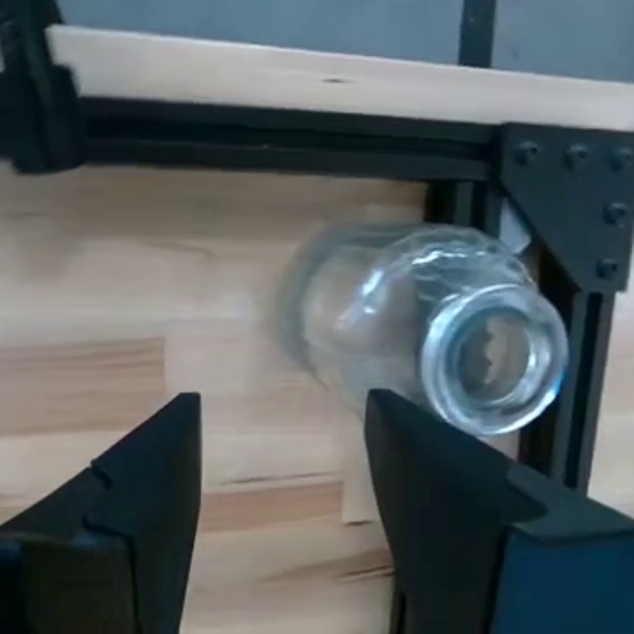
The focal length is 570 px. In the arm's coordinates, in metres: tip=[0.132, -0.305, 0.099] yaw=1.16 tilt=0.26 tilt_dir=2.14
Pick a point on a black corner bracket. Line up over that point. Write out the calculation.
Black corner bracket: pixel (566, 194)
Spot straight below the gripper: (217, 324)
Error right in the image ~ 0.129 m
Error up in the image ~ 0.050 m
Image right, in the arm's axes = (cos(yaw), sin(yaw)) = (cos(1.16), sin(1.16)) = (0.399, 0.917)
Image up, in the arm's axes = (-sin(yaw), cos(yaw)) = (-0.917, 0.399)
Move = error right * image right + error up * image up = 0.129 * (0.399, 0.917) + 0.050 * (-0.917, 0.399) = (0.006, 0.138) m
New position = tip + move = (0.132, -0.305) + (0.006, 0.138) = (0.138, -0.167) m
Length of the move = sqrt(0.006**2 + 0.138**2) = 0.138 m
Lined up before the move (within 0.02 m)? 0.138 >= 0.02, so no
